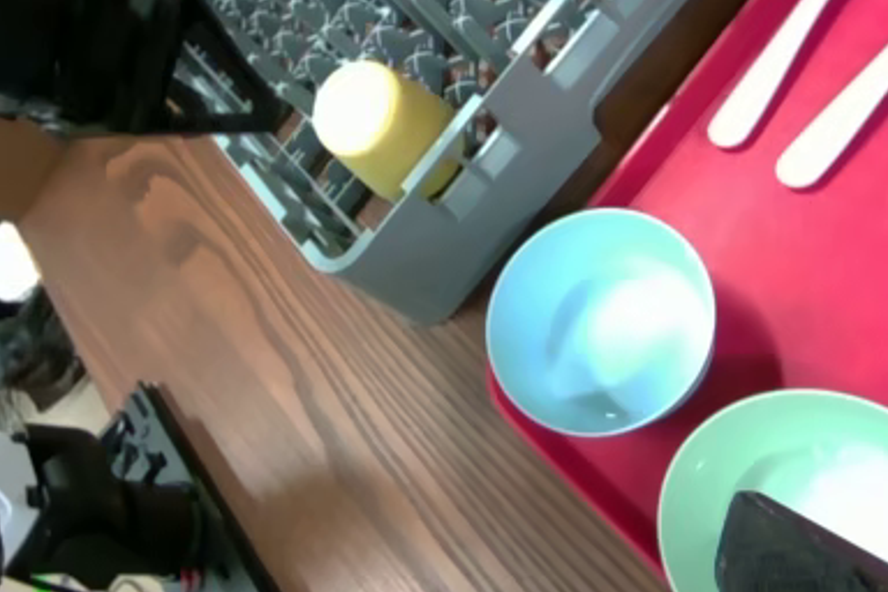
I need to move sideways to line up with the plate at 819,449, and the move is 21 cm to the right.
From where the picture was taken, the plate at 819,449 is about 33 cm away.
The side offset from the fingertips to the bowl at 604,294 works out to 14 cm to the right.
The distance between the lens and the bowl at 604,294 is 43 cm.
